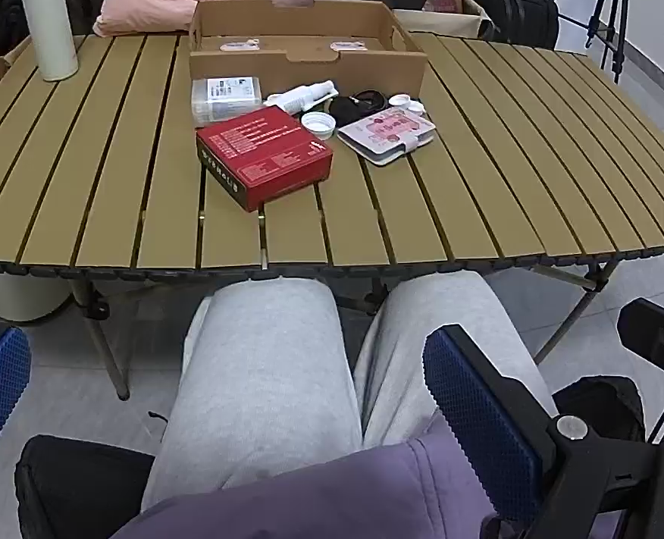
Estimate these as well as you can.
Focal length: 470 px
How far away does the red box seen at (264, 159) sit from the point where this was shot, in centimetres? Just the number.
43.2
At what distance from the camera does the pink-patterned case seen at (388, 135) appear, in centimetres? Just the number.
51.2
What depth would a depth sensor at the camera report for the open cardboard tray seen at (305, 63), in centimetres? Just the number.
53.1
Distance from camera: which is greater, the spot at (186, 239) or the slatted table seen at (532, 165)?
slatted table seen at (532, 165)
Quick sanity check: the spot at (404, 252) more than 99 centimetres out from the camera?
no
Which object lies further away from the lens, the spot at (230, 83) or the spot at (510, 6)?
spot at (510, 6)
